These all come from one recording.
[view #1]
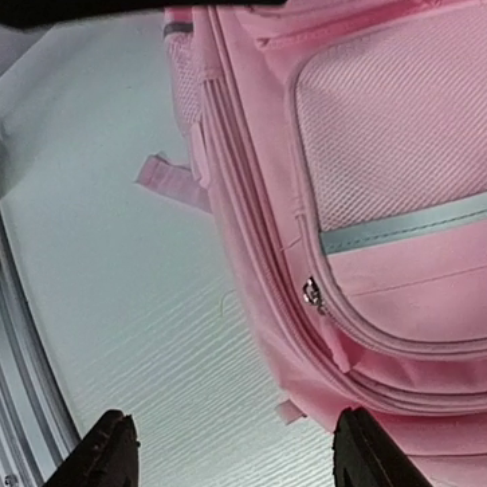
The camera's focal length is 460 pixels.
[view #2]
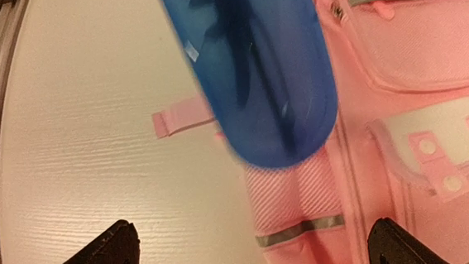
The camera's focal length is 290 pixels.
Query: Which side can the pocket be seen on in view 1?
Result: Right
